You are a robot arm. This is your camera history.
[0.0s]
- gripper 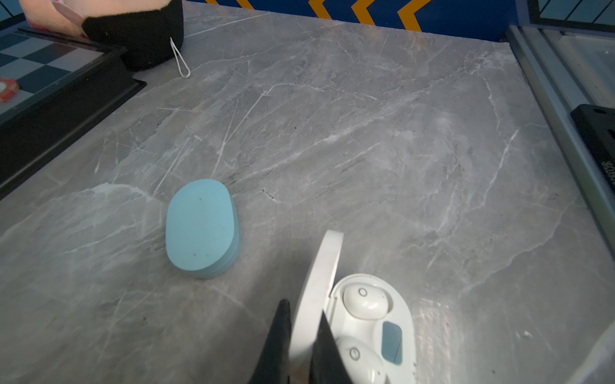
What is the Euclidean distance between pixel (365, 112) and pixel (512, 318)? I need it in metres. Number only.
0.188

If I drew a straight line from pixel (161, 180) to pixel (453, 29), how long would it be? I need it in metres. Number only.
0.495

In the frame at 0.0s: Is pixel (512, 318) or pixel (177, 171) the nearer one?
pixel (512, 318)

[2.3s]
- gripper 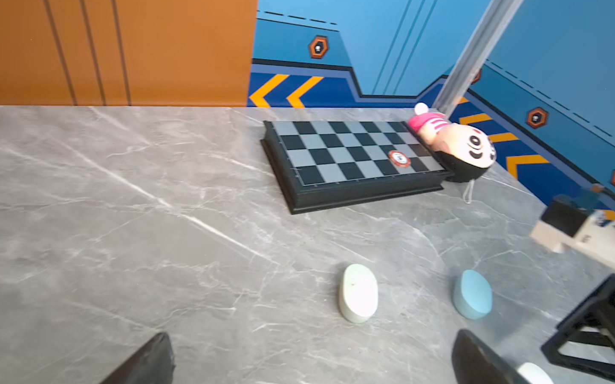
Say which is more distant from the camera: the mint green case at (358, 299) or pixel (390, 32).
pixel (390, 32)

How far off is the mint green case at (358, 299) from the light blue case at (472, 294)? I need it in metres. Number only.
0.158

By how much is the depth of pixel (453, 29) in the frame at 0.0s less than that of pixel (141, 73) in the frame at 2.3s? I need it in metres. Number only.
0.095

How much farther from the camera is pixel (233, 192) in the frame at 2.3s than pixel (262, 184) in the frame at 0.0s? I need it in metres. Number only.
0.222

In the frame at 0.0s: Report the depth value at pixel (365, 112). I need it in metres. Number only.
0.229

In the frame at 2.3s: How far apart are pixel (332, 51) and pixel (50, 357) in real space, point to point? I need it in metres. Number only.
0.587

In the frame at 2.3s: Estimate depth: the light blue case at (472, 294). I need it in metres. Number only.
0.356

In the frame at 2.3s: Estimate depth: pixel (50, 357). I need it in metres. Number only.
0.236

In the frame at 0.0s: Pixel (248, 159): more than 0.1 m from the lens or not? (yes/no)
Yes

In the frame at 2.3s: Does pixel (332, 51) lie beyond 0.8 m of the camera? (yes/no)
No

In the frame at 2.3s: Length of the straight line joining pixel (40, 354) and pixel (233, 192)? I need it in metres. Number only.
0.232

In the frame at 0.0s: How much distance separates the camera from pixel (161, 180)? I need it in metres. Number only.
0.180

